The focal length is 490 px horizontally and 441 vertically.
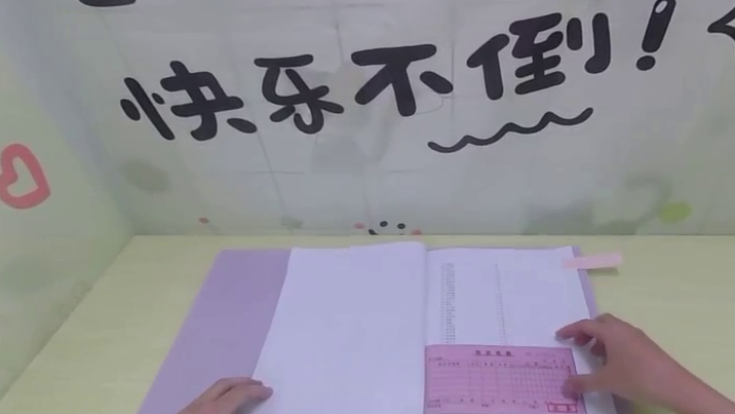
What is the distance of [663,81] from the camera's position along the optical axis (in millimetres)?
508

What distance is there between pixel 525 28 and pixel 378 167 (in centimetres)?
26.8

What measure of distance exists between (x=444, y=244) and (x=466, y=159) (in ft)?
0.470

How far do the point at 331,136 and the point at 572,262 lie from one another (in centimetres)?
36.7

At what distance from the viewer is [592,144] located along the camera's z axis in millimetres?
586

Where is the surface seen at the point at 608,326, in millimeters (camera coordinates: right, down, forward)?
(246, 135, 484)

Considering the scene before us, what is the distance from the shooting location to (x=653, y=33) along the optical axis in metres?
0.471

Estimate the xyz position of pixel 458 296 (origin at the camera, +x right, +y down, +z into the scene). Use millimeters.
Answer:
(115, 123, 615)

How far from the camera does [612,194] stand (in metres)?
0.631

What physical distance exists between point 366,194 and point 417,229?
103 mm

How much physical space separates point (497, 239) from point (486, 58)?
30.1cm

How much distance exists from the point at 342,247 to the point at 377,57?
1.026 feet

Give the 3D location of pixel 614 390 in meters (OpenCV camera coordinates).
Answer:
(0.235, 0.194, 0.456)

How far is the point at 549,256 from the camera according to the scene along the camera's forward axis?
0.653 metres

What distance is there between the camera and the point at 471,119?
579 mm

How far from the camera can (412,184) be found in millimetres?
668

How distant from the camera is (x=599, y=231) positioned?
678mm

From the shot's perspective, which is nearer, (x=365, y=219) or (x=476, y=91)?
(x=476, y=91)

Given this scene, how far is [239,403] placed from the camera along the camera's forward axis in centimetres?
50.8
